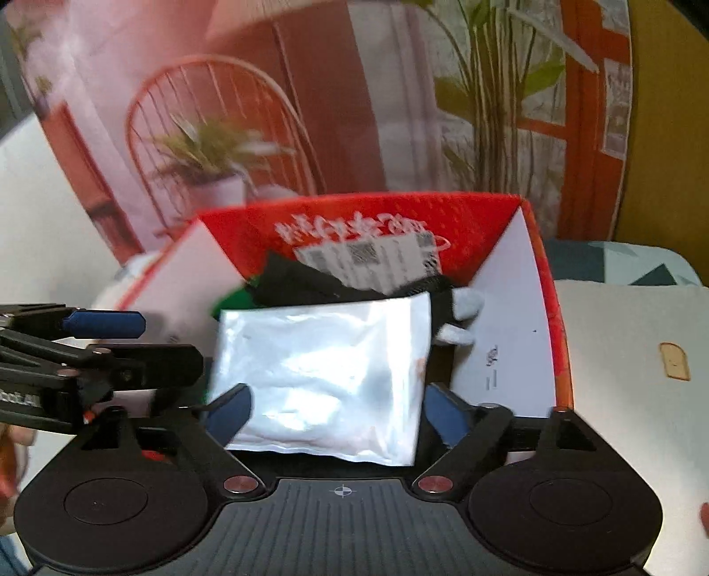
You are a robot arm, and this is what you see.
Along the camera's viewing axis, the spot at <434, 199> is 233 mm out.
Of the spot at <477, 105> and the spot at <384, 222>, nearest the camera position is the spot at <384, 222>.
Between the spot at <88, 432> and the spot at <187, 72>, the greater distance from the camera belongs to the spot at <187, 72>.
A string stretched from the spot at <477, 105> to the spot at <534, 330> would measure 374 mm.
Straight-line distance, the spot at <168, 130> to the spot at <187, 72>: 132 mm.
